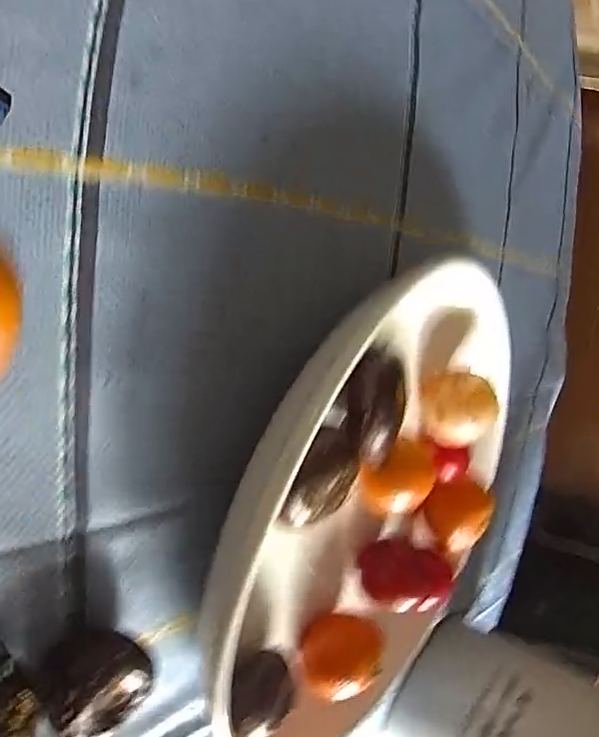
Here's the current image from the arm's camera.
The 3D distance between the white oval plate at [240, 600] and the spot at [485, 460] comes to 23.9 cm.
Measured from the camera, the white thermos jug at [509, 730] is 43.0 cm away.
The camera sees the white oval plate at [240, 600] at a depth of 17.0 cm.
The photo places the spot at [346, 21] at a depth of 21.8 cm.
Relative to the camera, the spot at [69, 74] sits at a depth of 13.2 cm.
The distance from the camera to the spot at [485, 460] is 36.8 cm.
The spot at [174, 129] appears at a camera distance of 16.4 cm.
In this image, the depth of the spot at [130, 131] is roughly 15.2 cm.
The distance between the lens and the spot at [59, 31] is 12.7 cm.
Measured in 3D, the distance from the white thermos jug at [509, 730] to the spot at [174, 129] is 50.3 cm.
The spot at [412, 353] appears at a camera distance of 29.7 cm.
